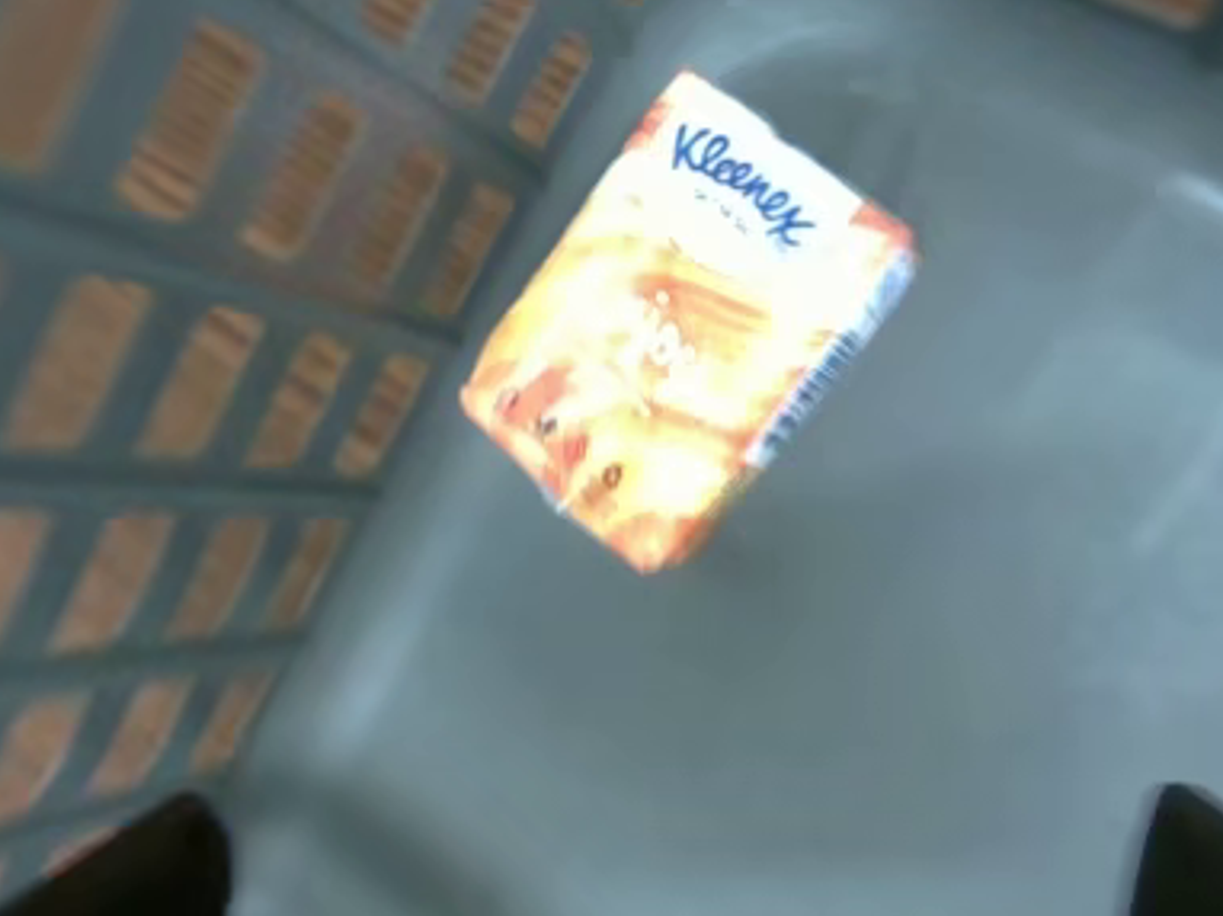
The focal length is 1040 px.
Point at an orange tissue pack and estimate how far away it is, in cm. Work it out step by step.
Position in the image: (712, 293)
Opposite edges: (551, 500), (809, 157)
Size in pixels = √((809 - 551)² + (500 - 157)²) = 429 px
Physical size ≈ 7.5 cm
Depth = focal length × physical size / size in pixels = 1040 × 7.5 / 429 = 18.2 cm
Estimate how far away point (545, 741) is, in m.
0.22
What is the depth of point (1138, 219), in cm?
18.5
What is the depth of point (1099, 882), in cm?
18.8
